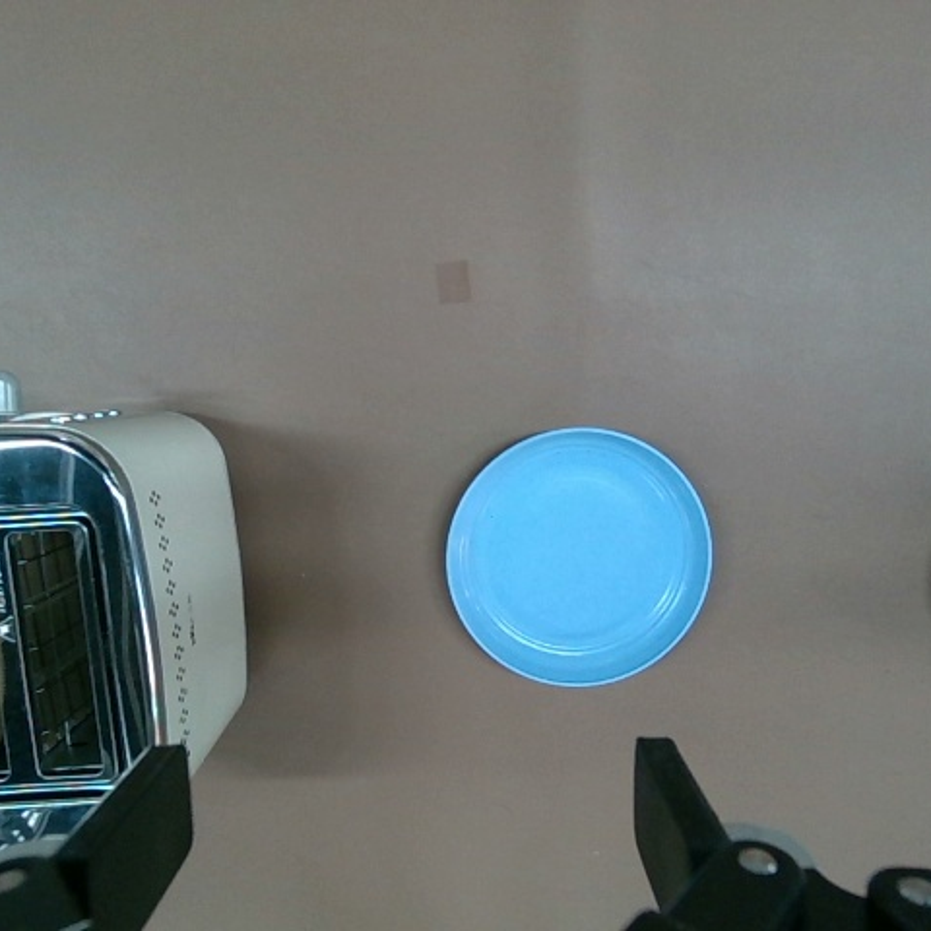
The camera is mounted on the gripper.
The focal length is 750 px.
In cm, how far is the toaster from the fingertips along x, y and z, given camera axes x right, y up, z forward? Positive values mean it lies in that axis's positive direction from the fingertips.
(-18.4, 3.9, 22.8)
